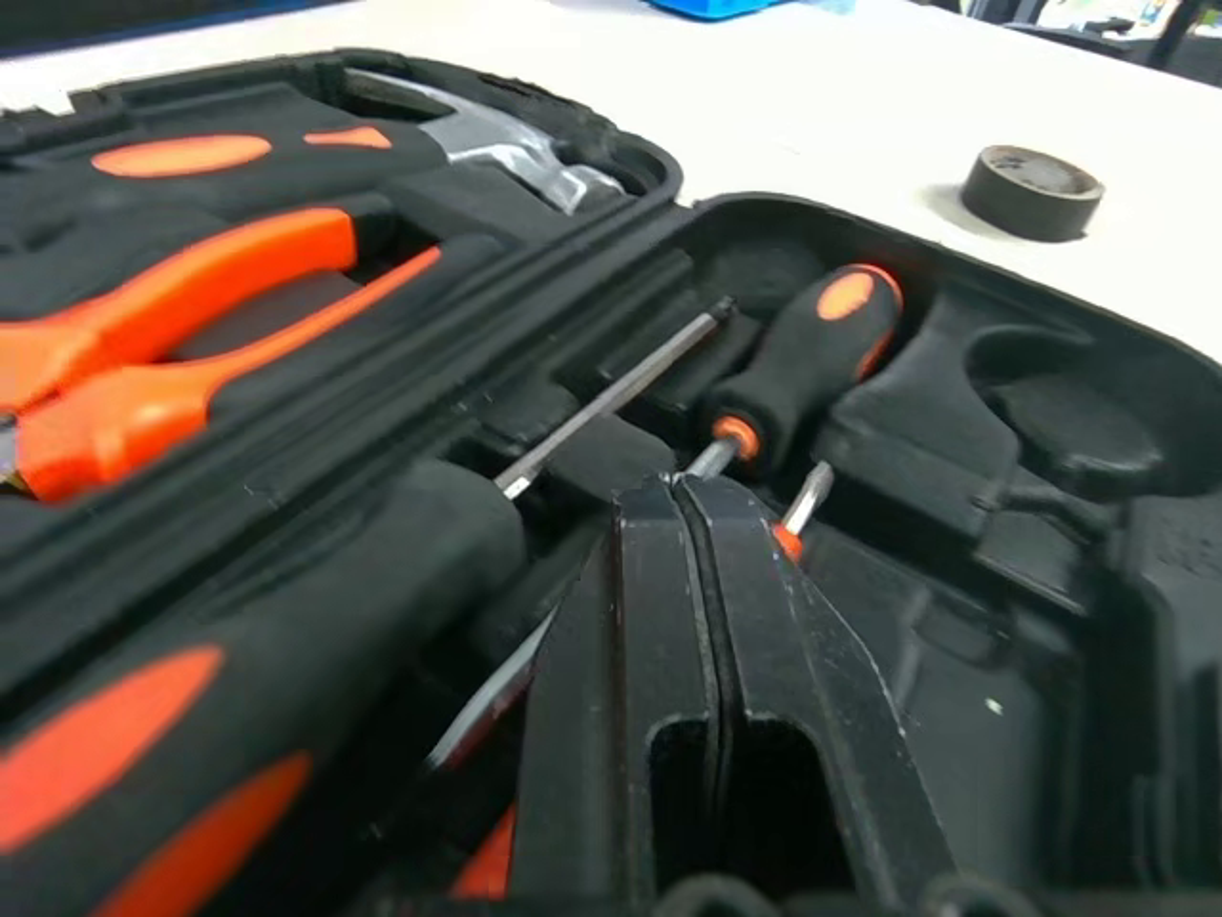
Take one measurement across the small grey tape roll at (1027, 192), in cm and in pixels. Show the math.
Physical size ~ 4.8 cm
Endpoints: (972, 168), (1089, 220)
Apparent size = sqrt((1089 - 972)**2 + (220 - 168)**2) = 128 px
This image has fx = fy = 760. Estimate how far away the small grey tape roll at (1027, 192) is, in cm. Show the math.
Distance = focal length * physical size / apparent size = 760 * 4.8 / 128 = 28.5 cm
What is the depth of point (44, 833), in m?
0.070
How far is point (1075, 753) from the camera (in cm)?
11.9
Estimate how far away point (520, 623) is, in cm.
11.4
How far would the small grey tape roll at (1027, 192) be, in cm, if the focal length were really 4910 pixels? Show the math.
Distance = focal length * physical size / apparent size = 4910 * 4.8 / 128 = 184.1 cm
